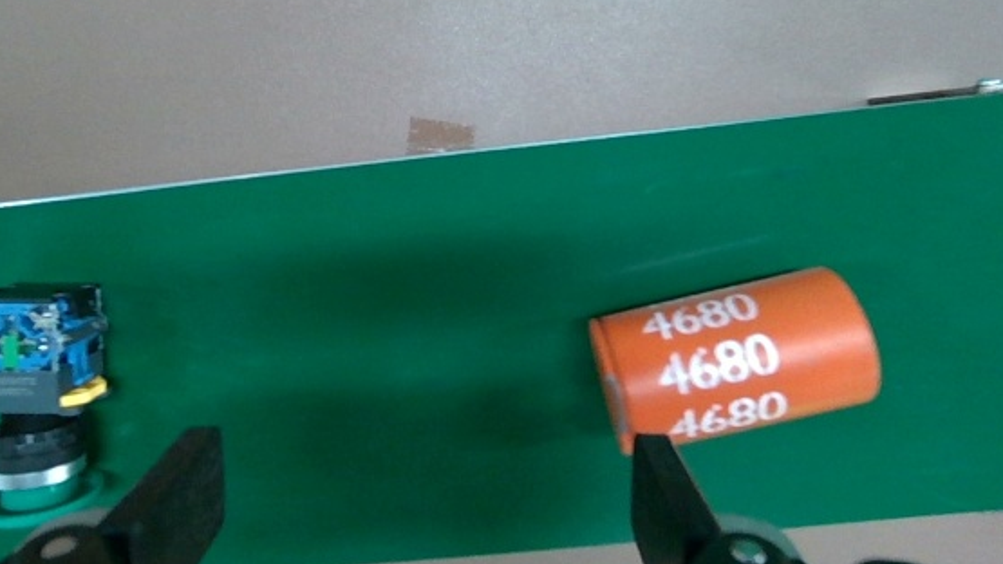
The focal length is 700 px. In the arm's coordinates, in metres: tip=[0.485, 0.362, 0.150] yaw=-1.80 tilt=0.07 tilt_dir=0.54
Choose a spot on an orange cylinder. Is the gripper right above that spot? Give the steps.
Orange cylinder: pixel (738, 355)
Going straight down, the gripper lands at: (459, 348)
Error right in the image ≈ 0.089 m
Error up in the image ≈ 0.005 m
Image right, in the arm's axes = (cos(yaw), sin(yaw)) = (cos(-1.80), sin(-1.80)) = (-0.227, -0.974)
Image up, in the arm's axes = (-sin(yaw), cos(yaw)) = (0.974, -0.227)
Move = error right × image right + error up × image up = 0.089 × (-0.227, -0.974) + 0.005 × (0.974, -0.227) = (-0.015, -0.088) m
New position = tip + move = (0.485, 0.362) + (-0.015, -0.088) = (0.470, 0.274) m
Distance to move = √((-0.015)² + (-0.088)²) = 0.089 m
Lined up (within 0.02 m)? 0.089 ≥ 0.02, so no
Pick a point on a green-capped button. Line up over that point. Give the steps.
Green-capped button: pixel (22, 384)
Going straight down, the gripper lands at: (459, 348)
Error right in the image ≈ -0.147 m
Error up in the image ≈ -0.007 m
Image right, in the arm's axes = (cos(yaw), sin(yaw)) = (cos(-1.80), sin(-1.80)) = (-0.227, -0.974)
Image up, in the arm's axes = (-sin(yaw), cos(yaw)) = (0.974, -0.227)
Move = error right × image right + error up × image up = -0.147 × (-0.227, -0.974) + (-0.007) × (0.974, -0.227) = (0.027, 0.145) m
New position = tip + move = (0.485, 0.362) + (0.027, 0.145) = (0.512, 0.507) m
Distance to move = √(0.027² + 0.145²) = 0.147 m
Lined up already (within 0.02 m)? 0.147 ≥ 0.02, so no
